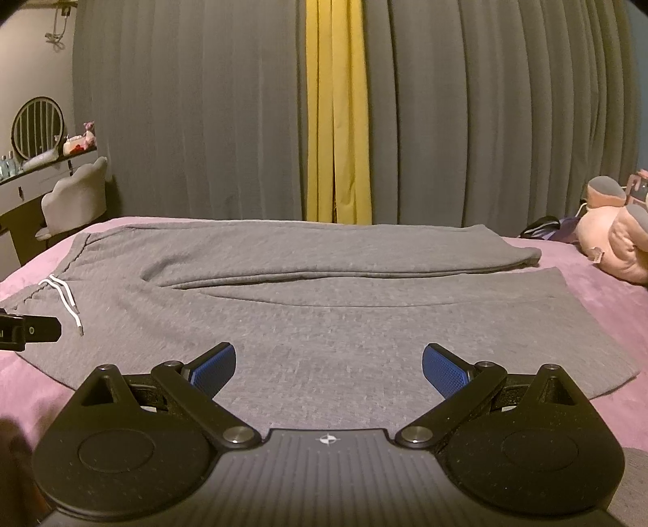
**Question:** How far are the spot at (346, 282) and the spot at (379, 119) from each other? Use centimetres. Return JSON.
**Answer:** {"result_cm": 81.5}

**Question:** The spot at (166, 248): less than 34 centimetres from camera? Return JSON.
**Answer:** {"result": false}

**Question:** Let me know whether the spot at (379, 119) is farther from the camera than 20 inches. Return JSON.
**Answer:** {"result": true}

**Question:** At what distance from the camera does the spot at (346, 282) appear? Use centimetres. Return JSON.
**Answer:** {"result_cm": 37.9}

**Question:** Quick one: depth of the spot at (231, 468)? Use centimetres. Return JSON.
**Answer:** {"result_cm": 4.6}

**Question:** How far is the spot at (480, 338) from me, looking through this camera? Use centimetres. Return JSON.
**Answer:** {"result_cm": 28.3}

